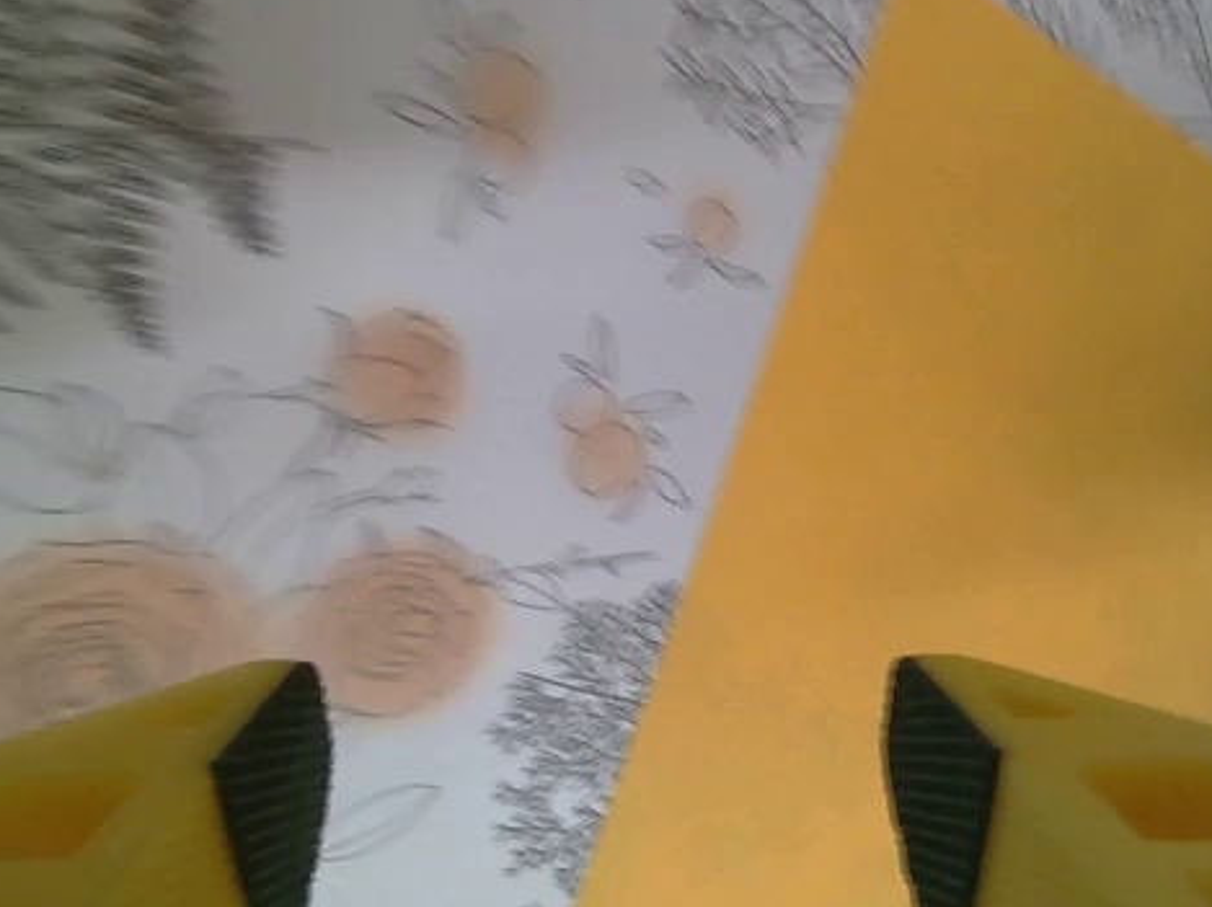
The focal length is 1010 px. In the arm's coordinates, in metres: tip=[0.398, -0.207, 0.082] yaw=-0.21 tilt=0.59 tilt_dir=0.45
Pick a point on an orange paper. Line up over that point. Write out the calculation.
Orange paper: at (1063, 370)
Going straight down, the gripper lands at: (402, 524)
Error right in the picture ≈ 0.144 m
Error up in the picture ≈ 0.012 m
Picture right, in the arm's axes = (cos(yaw), sin(yaw)) = (cos(-0.21), sin(-0.21)) = (0.978, -0.208)
Picture up, in the arm's axes = (-sin(yaw), cos(yaw)) = (0.208, 0.978)
Move = error right · picture right + error up · picture up = 0.144 · (0.978, -0.208) + 0.012 · (0.208, 0.978) = (0.143, -0.018) m
Goal = tip + move = (0.398, -0.207) + (0.143, -0.018) = (0.541, -0.225) m
Length of the move = √(0.143² + (-0.018)²) = 0.144 m
Lined up before moving (within 0.02 m)? 0.144 ≥ 0.02, so no
